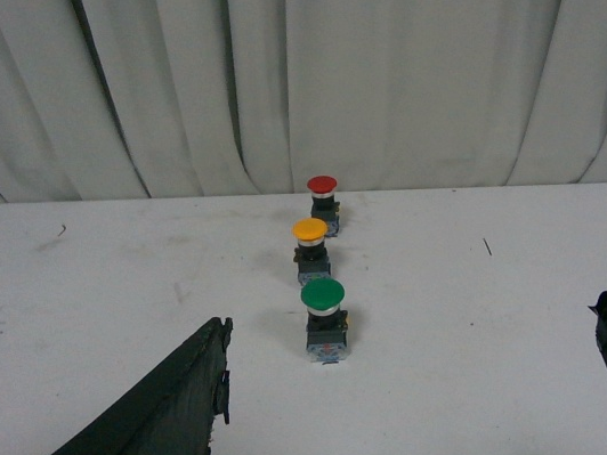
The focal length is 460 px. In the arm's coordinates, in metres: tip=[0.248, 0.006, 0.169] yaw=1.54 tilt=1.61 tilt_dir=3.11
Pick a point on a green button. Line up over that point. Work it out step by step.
Green button: pixel (323, 294)
Where the gripper would land: below the picture
Error right in the picture ≈ -0.045 m
Error up in the picture ≈ 0.242 m
Picture right, in the arm's axes = (cos(yaw), sin(yaw)) = (cos(1.54), sin(1.54)) = (0.031, 1.000)
Picture up, in the arm's axes = (-sin(yaw), cos(yaw)) = (-1.000, 0.031)
Move = error right × picture right + error up × picture up = -0.045 × (0.031, 1.000) + 0.242 × (-1.000, 0.031) = (-0.243, -0.037) m
Target = tip + move = (0.248, 0.006) + (-0.243, -0.037) = (0.005, -0.031) m
Length of the move = √((-0.243)² + (-0.037)²) = 0.246 m
Lined up to begin with (within 0.02 m)? 0.246 ≥ 0.02, so no
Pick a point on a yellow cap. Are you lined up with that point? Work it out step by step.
Yellow cap: pixel (309, 228)
Where the gripper would land: below the picture
Error right in the picture ≈ -0.067 m
Error up in the picture ≈ 0.347 m
Picture right, in the arm's axes = (cos(yaw), sin(yaw)) = (cos(1.54), sin(1.54)) = (0.031, 1.000)
Picture up, in the arm's axes = (-sin(yaw), cos(yaw)) = (-1.000, 0.031)
Move = error right × picture right + error up × picture up = -0.067 × (0.031, 1.000) + 0.347 × (-1.000, 0.031) = (-0.349, -0.056) m
Target = tip + move = (0.248, 0.006) + (-0.349, -0.056) = (-0.101, -0.050) m
Length of the move = √((-0.349)² + (-0.056)²) = 0.353 m
Lined up (within 0.02 m)? 0.353 ≥ 0.02, so no
